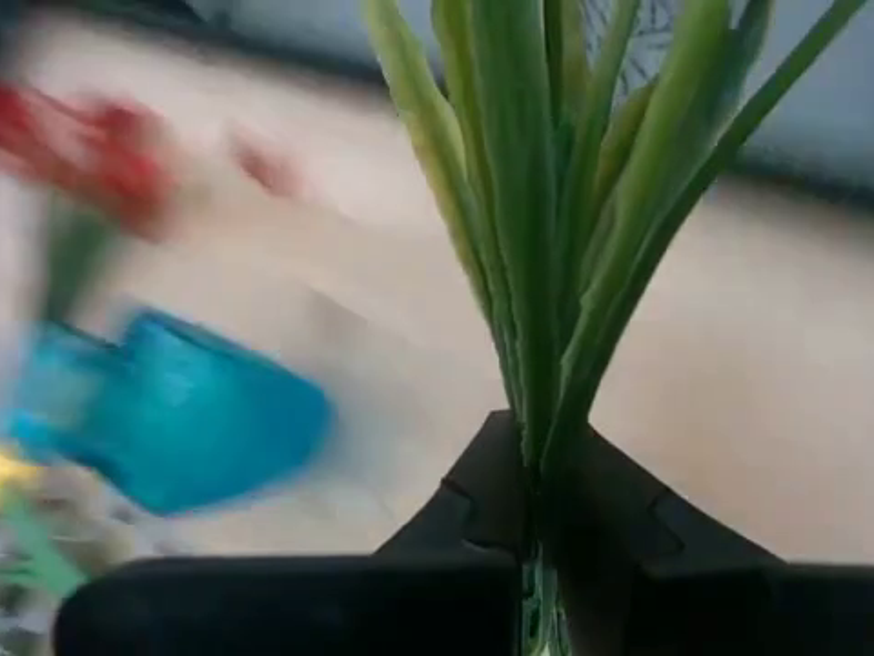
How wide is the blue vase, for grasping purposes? 0.066 meters
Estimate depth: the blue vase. 0.211 meters
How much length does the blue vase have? 0.107 meters
